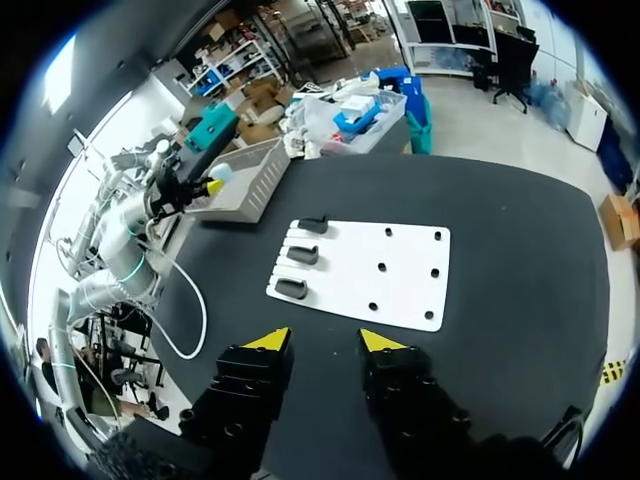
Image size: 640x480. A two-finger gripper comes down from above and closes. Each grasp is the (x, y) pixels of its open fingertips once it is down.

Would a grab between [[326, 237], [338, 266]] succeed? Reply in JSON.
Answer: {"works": false, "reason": "slips"}

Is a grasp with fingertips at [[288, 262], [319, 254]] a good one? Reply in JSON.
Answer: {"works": false, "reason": "finger_hits_object"}

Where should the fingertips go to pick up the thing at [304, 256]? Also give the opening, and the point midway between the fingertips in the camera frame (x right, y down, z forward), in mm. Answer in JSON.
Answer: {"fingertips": [[303, 271], [311, 246]], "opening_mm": 48, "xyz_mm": [-29, 13, 364]}

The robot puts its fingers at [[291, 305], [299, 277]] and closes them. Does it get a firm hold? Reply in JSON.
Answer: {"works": true}

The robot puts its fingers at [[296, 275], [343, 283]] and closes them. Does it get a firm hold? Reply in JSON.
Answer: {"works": false, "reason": "slips"}

